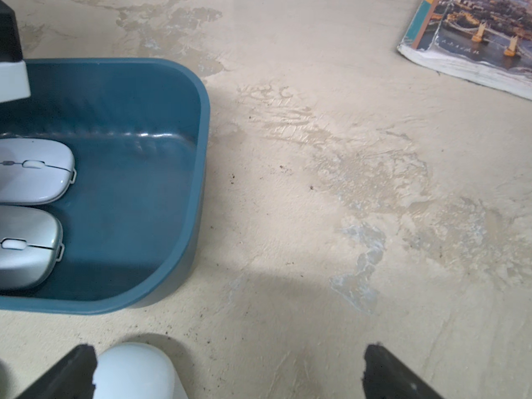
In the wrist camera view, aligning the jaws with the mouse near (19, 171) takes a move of 17.5 centimeters left and 0.7 centimeters up.
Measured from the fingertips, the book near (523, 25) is 39.0 centimeters away.
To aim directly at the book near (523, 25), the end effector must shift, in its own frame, up.
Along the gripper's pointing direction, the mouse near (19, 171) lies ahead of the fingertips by 15.4 centimeters.
